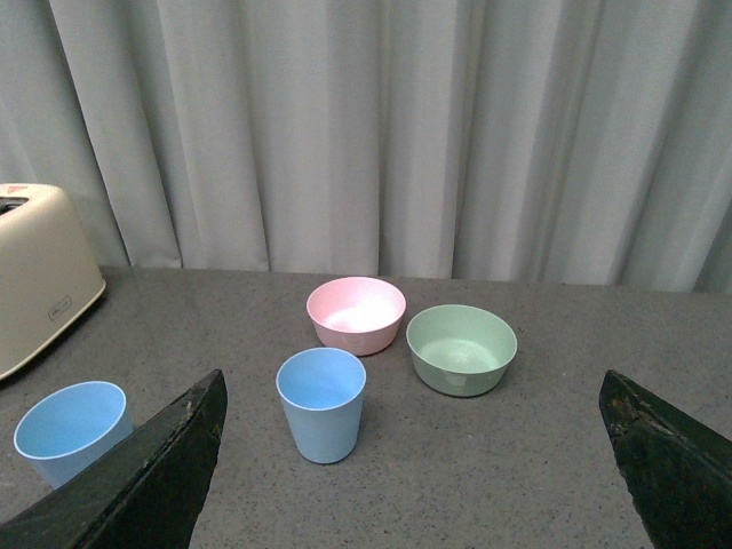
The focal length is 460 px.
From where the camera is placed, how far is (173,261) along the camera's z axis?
704 mm

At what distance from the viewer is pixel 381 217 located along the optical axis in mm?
670

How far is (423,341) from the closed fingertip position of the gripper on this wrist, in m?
0.428

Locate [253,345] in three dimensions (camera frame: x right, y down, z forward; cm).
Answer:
(-13.5, 7.9, 54.4)

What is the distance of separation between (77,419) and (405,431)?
282 millimetres

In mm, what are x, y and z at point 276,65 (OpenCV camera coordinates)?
(-110, -260, 549)

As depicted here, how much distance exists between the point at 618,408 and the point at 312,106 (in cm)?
53.8

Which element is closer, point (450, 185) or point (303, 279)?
point (450, 185)

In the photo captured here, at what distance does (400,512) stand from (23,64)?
646mm

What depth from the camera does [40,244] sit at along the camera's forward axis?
0.513m

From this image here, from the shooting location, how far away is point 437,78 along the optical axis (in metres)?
0.540

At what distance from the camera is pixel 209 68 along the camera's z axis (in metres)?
0.529

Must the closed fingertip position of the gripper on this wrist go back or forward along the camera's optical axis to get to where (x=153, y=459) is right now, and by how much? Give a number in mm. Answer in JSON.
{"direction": "back", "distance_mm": 29}

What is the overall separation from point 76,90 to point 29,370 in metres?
0.349

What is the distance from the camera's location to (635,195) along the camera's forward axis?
1.983 ft

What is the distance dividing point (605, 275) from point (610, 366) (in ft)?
0.673

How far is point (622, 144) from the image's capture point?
58.1 cm

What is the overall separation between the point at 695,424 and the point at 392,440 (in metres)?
0.365

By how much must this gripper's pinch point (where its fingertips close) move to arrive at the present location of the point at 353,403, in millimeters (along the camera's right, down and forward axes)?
(-18, 76, 263)

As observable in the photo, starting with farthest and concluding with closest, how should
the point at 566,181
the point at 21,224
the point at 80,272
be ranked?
the point at 566,181 > the point at 80,272 > the point at 21,224

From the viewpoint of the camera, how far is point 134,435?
0.076 m

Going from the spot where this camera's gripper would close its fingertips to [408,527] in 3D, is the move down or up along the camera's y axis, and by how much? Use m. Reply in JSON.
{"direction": "down", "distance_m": 0.169}

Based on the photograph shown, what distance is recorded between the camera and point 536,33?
52.2cm

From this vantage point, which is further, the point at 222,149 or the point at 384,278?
the point at 384,278

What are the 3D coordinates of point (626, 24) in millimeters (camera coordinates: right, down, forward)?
(302, -298, 525)

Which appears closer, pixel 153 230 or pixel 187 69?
pixel 187 69

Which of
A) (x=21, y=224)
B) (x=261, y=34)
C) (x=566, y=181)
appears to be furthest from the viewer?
(x=566, y=181)
